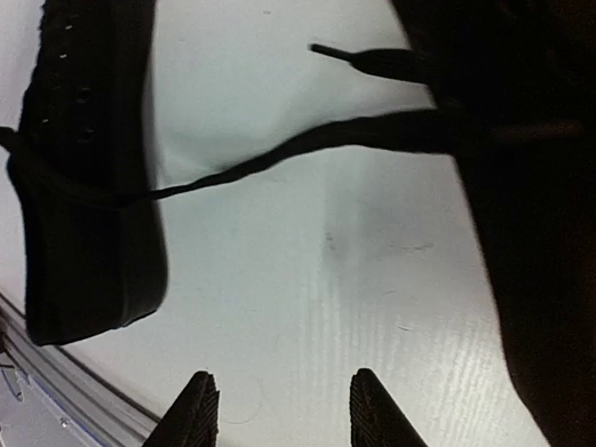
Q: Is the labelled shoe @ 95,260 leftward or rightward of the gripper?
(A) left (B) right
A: (A)
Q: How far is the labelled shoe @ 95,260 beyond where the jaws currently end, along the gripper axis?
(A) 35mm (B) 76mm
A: (B)
